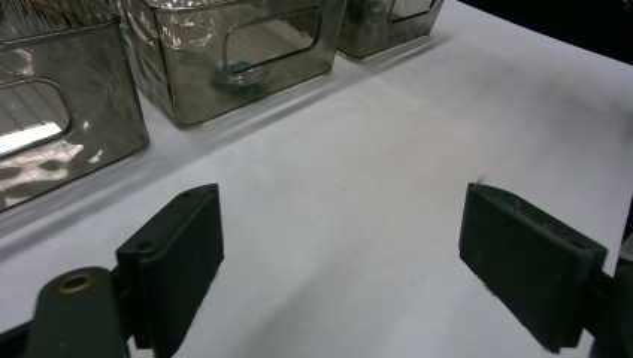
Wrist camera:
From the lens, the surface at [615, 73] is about 0.39 m away.
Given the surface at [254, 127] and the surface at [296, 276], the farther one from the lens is the surface at [254, 127].
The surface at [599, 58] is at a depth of 0.42 m.
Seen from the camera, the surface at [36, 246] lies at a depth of 0.14 m.
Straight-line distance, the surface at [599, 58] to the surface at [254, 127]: 0.47 m.
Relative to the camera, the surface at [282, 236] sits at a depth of 0.17 m.
